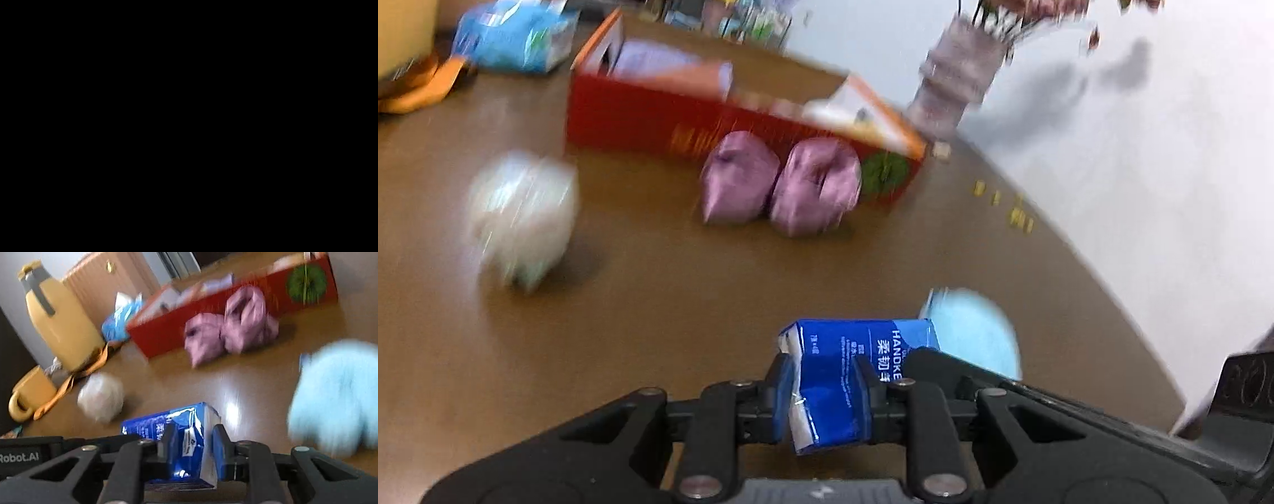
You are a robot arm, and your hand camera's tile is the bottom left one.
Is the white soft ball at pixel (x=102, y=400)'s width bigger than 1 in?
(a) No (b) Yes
(b) Yes
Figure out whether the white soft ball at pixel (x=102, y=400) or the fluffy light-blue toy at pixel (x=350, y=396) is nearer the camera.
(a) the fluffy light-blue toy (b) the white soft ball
(a) the fluffy light-blue toy
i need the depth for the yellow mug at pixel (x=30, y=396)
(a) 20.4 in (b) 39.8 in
(a) 20.4 in
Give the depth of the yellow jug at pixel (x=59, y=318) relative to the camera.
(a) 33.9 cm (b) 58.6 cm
(b) 58.6 cm
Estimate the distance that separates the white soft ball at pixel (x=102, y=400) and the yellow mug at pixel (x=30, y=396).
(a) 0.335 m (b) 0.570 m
(a) 0.335 m
